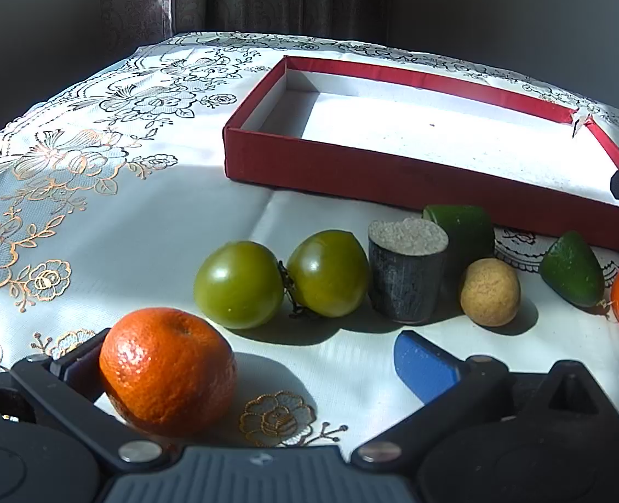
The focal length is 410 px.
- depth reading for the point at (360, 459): 0.061 metres
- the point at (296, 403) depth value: 0.135 metres
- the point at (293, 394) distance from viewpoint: 0.138 metres
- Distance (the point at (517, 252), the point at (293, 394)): 0.154 metres
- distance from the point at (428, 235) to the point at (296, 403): 0.086 metres
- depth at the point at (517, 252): 0.213 metres
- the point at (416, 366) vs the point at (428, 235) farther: The point at (428, 235)
